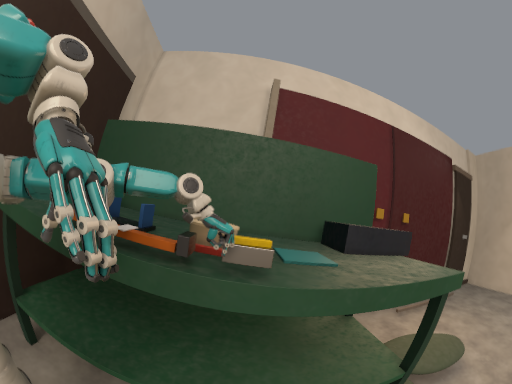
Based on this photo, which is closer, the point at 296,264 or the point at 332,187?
the point at 296,264

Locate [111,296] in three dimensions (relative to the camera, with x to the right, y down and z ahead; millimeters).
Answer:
(-928, 671, 874)

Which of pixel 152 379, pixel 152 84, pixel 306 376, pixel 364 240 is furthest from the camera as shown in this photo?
pixel 152 84

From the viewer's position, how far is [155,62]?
80.17 inches

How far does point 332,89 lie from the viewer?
225.9cm

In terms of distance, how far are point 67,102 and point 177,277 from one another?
0.393 meters

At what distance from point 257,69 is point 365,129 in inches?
63.21

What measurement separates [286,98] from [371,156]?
4.186 feet

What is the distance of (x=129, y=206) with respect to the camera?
1.200 metres

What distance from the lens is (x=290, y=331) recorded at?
3.222 ft

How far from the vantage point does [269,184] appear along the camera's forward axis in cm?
129.4

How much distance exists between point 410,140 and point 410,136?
0.071m

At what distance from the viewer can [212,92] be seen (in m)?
2.115

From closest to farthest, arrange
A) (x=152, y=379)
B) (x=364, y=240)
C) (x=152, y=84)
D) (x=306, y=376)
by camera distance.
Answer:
(x=152, y=379), (x=306, y=376), (x=364, y=240), (x=152, y=84)

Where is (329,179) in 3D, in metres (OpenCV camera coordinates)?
(0.531, -0.090, 1.333)

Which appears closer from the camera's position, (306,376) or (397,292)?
(397,292)

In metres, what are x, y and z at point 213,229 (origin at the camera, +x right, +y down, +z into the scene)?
(-0.090, 0.080, 0.401)

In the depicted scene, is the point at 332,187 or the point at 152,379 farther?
the point at 332,187

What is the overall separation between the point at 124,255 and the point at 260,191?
0.989 m

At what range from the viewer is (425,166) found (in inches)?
87.27

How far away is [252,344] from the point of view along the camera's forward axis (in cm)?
81.7

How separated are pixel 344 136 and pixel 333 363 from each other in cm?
221.8

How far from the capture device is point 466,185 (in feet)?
7.684
